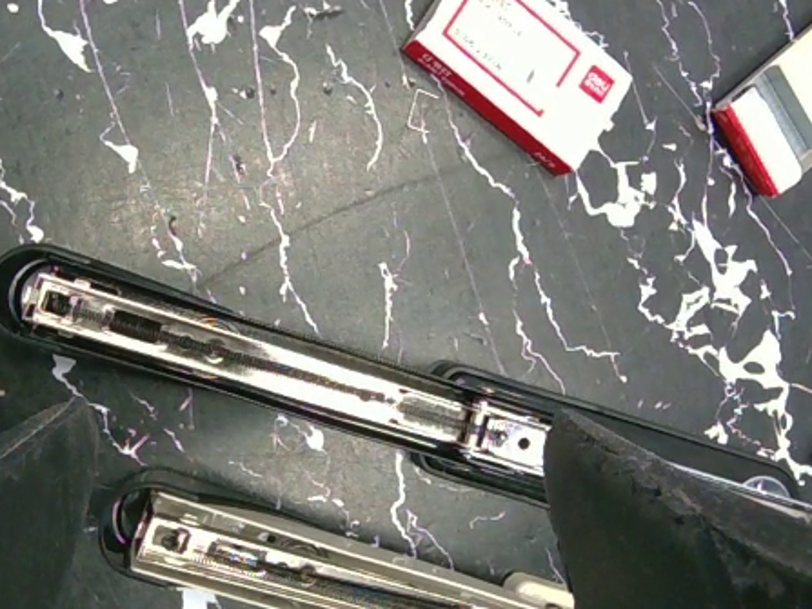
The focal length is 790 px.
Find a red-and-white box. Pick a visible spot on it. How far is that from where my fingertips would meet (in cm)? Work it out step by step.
Where the fingertips would meet: at (312, 422), depth ~ 14.9 cm
Red-and-white box: at (507, 53), depth ~ 24.9 cm
Ahead = object depth - fingertip depth = 24.9 - 14.9 = 10.0 cm
Right of the fingertips ~ 6.0 cm
Down from the fingertips ~ -10.5 cm
Total distance = sqrt(ahead**2 + right**2 + down**2) = sqrt(10.0**2 + 6.0**2 + (-10.5)**2) = 15.7 cm
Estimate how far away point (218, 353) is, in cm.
21.8
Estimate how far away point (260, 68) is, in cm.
24.1
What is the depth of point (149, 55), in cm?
23.3
